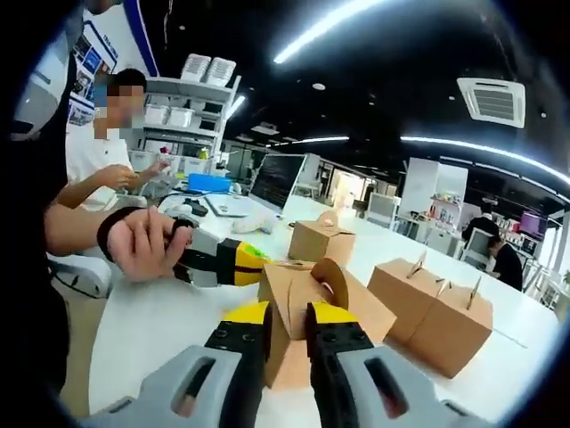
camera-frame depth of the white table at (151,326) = 13.3 centimetres
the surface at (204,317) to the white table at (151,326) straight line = 6.6 centimetres
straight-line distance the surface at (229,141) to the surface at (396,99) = 483.0 centimetres
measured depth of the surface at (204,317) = 17.9 centimetres
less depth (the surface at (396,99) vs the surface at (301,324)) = the surface at (301,324)
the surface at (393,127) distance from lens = 329.3 centimetres
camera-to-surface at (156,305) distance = 16.5 centimetres
